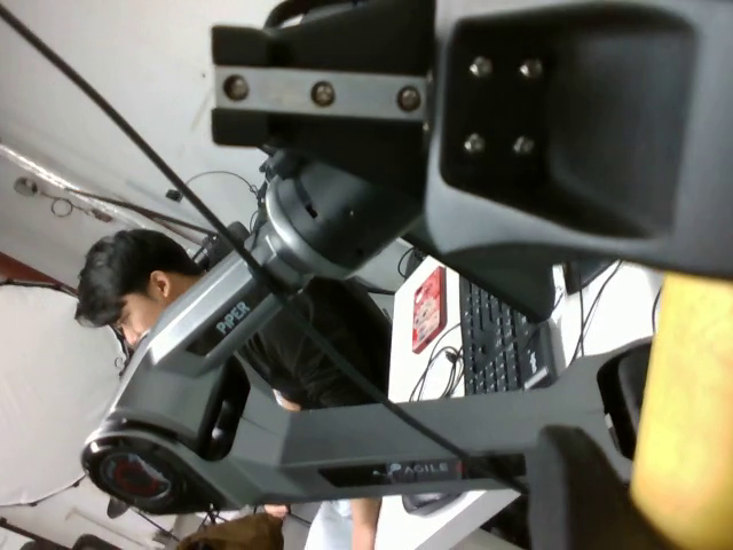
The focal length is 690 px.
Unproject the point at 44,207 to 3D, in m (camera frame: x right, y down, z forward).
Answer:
(-1.469, -0.379, 3.213)

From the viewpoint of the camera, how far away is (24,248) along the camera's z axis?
3355 millimetres

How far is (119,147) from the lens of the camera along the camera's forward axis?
2.95 m

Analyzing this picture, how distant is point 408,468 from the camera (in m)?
0.39

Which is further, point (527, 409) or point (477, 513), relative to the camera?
point (477, 513)

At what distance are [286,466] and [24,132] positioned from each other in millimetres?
3030

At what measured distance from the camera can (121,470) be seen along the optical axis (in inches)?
14.68

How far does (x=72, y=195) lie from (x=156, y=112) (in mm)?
757

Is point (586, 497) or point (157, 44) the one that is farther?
point (157, 44)

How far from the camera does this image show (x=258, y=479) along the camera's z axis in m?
0.40

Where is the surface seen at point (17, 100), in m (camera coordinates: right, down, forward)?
(-1.422, -0.781, 2.874)

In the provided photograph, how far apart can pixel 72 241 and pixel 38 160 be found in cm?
41.5

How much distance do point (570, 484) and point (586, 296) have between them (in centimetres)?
56.8

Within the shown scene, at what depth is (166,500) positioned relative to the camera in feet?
1.25

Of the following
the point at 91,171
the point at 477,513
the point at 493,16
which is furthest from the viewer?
the point at 91,171

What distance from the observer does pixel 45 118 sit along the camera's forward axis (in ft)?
9.57

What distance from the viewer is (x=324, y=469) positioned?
0.39 m
